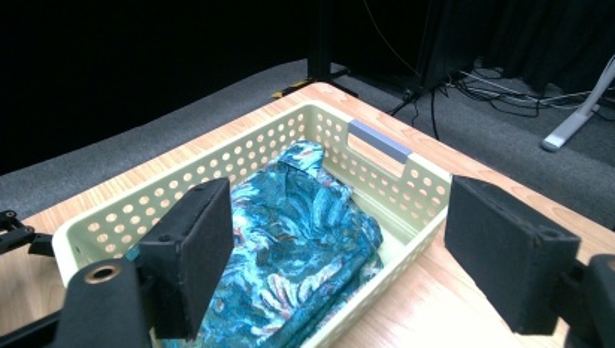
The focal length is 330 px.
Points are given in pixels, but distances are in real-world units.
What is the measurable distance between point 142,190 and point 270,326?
166 millimetres

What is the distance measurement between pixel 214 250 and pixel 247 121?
1.460ft

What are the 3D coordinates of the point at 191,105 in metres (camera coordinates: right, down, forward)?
(-0.596, -0.354, 1.674)

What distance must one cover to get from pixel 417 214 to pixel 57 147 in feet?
4.960

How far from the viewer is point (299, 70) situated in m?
1.921

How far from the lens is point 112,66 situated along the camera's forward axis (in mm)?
1298

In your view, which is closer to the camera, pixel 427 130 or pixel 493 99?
pixel 427 130

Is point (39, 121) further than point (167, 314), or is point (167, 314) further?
point (39, 121)

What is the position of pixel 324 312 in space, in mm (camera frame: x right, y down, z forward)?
(14, 115, 268)

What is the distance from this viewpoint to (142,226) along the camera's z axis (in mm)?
315

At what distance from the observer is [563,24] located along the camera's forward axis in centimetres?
159.6

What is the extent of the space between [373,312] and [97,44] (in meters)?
1.402

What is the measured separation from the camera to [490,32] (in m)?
1.880

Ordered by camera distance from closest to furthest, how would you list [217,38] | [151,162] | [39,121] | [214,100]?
[151,162], [39,121], [217,38], [214,100]

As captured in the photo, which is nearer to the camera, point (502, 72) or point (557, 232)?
point (557, 232)

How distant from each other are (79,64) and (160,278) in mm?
1482

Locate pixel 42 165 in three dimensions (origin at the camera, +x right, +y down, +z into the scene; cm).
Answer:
(-112.0, -3.8, 137.0)

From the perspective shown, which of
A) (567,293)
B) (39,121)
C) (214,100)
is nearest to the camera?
(567,293)

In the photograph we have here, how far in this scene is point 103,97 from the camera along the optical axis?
133.8 cm

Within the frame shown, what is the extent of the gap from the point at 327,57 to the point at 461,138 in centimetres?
76.4

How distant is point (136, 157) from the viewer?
1401mm

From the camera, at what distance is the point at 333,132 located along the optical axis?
15.19 inches

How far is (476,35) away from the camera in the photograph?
5.853 feet
